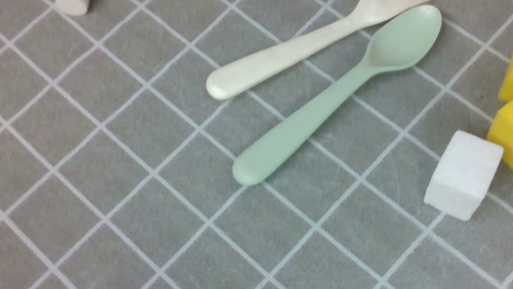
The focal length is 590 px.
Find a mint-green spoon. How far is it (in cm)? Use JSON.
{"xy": [405, 39], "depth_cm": 37.0}
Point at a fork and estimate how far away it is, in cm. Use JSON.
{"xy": [385, 0], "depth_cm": 37.7}
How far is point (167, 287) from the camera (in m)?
0.333
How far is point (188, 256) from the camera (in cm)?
33.8
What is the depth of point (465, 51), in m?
0.370
